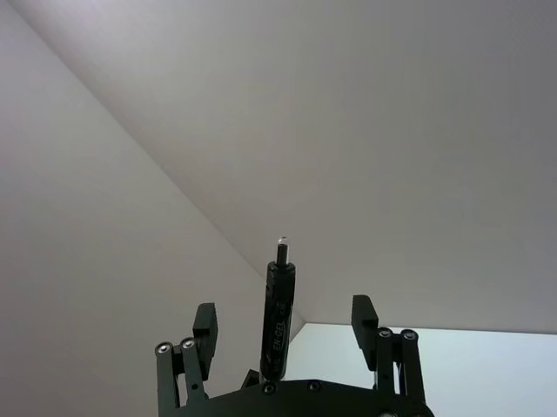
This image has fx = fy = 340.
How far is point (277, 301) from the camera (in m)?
0.149
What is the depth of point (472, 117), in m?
0.293
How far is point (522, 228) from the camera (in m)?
0.335
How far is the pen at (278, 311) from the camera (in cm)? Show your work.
Actual span: about 1.2 cm
Opposite edges: (264, 311), (291, 312)
Span in pixels = sqrt((291 - 264)^2 + (312 - 311)^2) = 27 px
Depth = focal length * actual span / span in pixels = 340 * 1.2 / 27 = 15.1 cm
